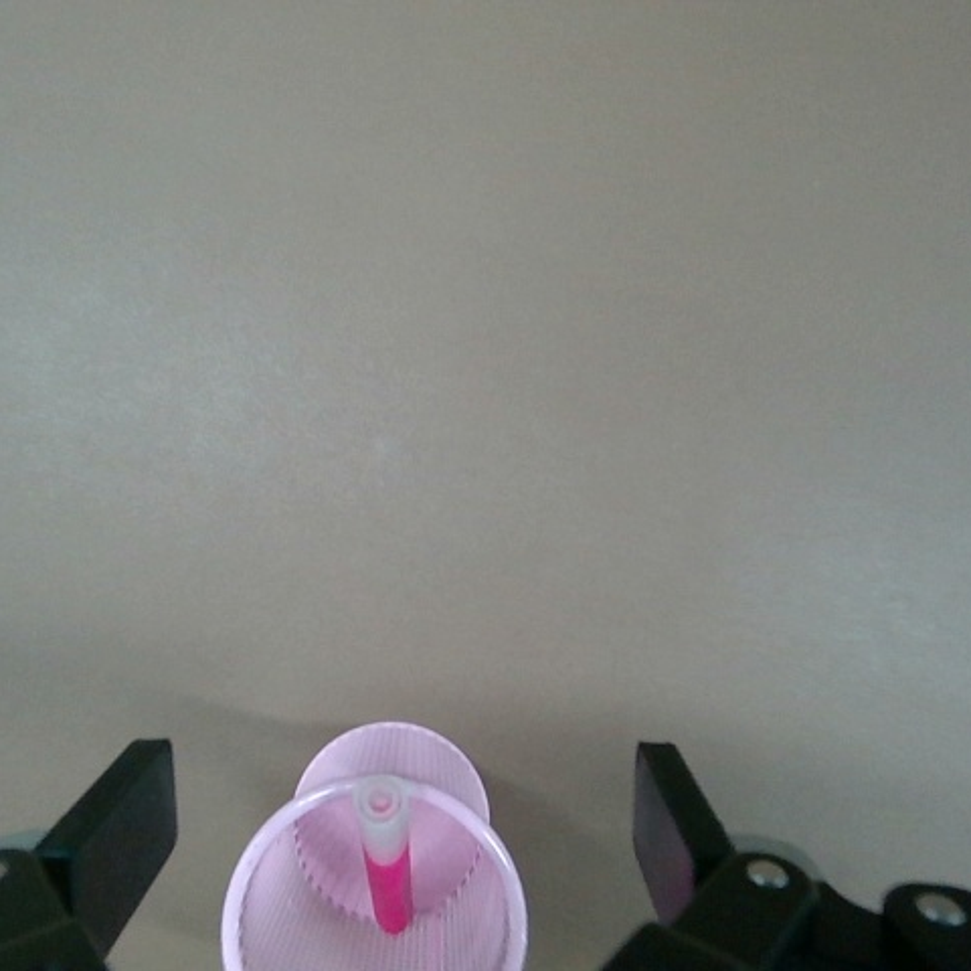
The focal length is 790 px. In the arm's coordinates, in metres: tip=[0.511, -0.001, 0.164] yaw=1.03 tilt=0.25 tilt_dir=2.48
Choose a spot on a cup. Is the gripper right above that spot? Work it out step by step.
Cup: at (257, 921)
Spot straight below the gripper: (420, 705)
Gap right in the picture ≈ -0.051 m
Gap up in the picture ≈ -0.060 m
Picture right, in the arm's axes = (cos(yaw), sin(yaw)) = (cos(1.03), sin(1.03)) = (0.515, 0.857)
Picture up, in the arm's axes = (-sin(yaw), cos(yaw)) = (-0.857, 0.515)
Move = gap right · picture right + gap up · picture up = -0.051 · (0.515, 0.857) + (-0.060) · (-0.857, 0.515) = (0.025, -0.075) m
New position = tip + move = (0.511, -0.001) + (0.025, -0.075) = (0.536, -0.076) m
Distance to move = √(0.025² + (-0.075)²) = 0.079 m
Lined up (within 0.02 m)? 0.079 ≥ 0.02, so no
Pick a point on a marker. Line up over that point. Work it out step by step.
Marker: at (389, 889)
Spot straight below the gripper: (420, 705)
Gap right in the picture ≈ -0.009 m
Gap up in the picture ≈ -0.052 m
Picture right, in the arm's axes = (cos(yaw), sin(yaw)) = (cos(1.03), sin(1.03)) = (0.515, 0.857)
Picture up, in the arm's axes = (-sin(yaw), cos(yaw)) = (-0.857, 0.515)
Move = gap right · picture right + gap up · picture up = -0.009 · (0.515, 0.857) + (-0.052) · (-0.857, 0.515) = (0.040, -0.034) m
New position = tip + move = (0.511, -0.001) + (0.040, -0.034) = (0.551, -0.035) m
Distance to move = √(0.040² + (-0.034)²) = 0.052 m
Lined up already (within 0.02 m)? 0.052 ≥ 0.02, so no
